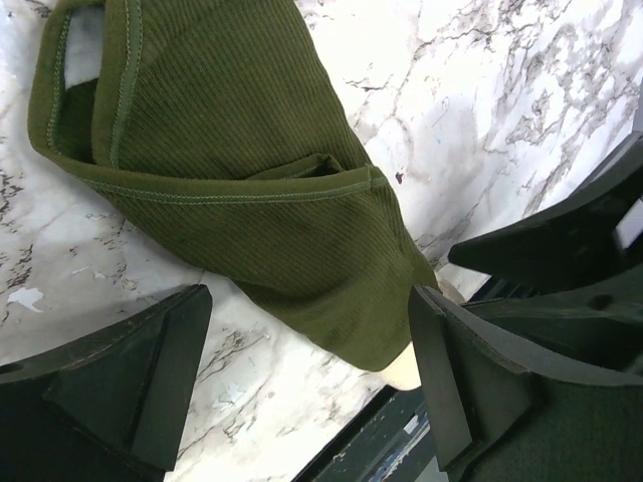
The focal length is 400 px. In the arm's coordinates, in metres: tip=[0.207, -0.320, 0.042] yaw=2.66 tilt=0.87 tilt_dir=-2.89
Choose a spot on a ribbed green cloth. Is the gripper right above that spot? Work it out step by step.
Ribbed green cloth: pixel (211, 131)
Where the gripper would land: (288, 285)
Gap right in the picture ≈ -0.025 m
Gap up in the picture ≈ 0.060 m
Picture right, in the arm's axes = (cos(yaw), sin(yaw)) = (cos(2.66), sin(2.66)) = (-0.886, 0.463)
Picture up, in the arm's axes = (-sin(yaw), cos(yaw)) = (-0.463, -0.886)
Move = gap right · picture right + gap up · picture up = -0.025 · (-0.886, 0.463) + 0.060 · (-0.463, -0.886) = (-0.006, -0.065) m
Goal = tip + move = (0.207, -0.320) + (-0.006, -0.065) = (0.201, -0.385) m
Length of the move = √((-0.006)² + (-0.065)²) = 0.065 m
Lined up (within 0.02 m)? 0.065 ≥ 0.02, so no
